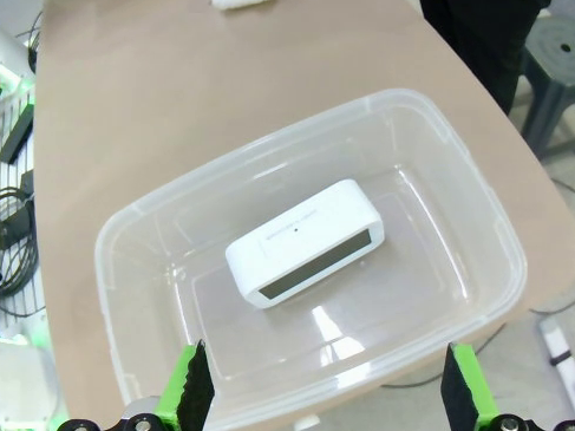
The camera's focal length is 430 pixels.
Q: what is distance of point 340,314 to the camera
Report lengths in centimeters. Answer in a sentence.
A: Point 340,314 is at a depth of 39.3 centimeters.
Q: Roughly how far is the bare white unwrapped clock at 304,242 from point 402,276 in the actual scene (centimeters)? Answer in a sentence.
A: The bare white unwrapped clock at 304,242 and point 402,276 sit about 10.9 centimeters from each other.
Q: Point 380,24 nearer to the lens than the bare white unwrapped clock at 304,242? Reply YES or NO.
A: NO
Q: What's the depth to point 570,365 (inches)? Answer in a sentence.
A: The z-distance from the camera to point 570,365 is 39.6 inches.
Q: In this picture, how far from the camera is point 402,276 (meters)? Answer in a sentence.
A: The estimated depth of point 402,276 from the camera is 0.392 meters.
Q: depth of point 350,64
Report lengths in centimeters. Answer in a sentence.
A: Point 350,64 appears at a camera distance of 50.2 centimeters.
